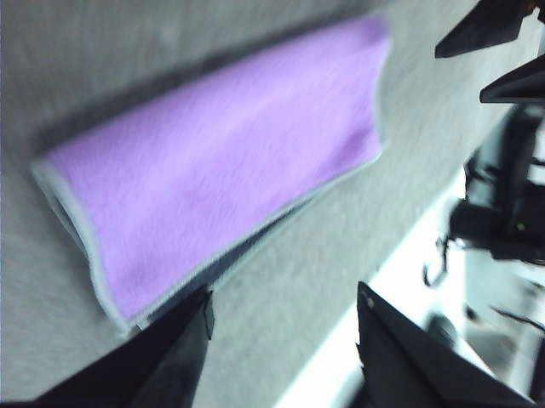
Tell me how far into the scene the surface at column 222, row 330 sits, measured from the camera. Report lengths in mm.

It's roughly 277 mm from the lens.

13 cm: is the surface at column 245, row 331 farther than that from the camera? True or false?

True

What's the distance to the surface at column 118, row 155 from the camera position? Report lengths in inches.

Around 6.7 in.

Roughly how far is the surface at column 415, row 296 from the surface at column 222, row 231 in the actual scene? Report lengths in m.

I get 0.398 m.

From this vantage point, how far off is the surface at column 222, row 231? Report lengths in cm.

Looks like 23.8 cm.

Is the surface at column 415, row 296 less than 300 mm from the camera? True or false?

False

